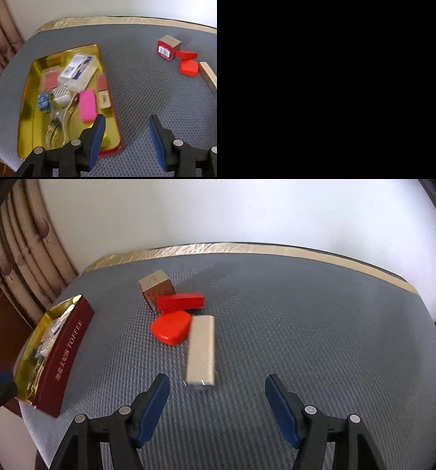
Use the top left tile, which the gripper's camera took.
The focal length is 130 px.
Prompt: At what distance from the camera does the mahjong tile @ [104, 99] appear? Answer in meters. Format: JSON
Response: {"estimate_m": 0.227}

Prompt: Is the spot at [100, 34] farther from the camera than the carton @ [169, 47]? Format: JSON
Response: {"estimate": true}

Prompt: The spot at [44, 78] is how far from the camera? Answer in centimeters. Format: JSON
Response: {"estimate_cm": 28.8}

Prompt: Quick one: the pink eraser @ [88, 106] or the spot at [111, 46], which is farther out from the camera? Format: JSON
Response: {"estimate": "spot at [111, 46]"}

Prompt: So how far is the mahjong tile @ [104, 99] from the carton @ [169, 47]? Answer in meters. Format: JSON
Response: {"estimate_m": 0.185}

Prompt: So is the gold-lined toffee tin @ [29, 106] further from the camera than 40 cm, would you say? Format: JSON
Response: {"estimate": false}

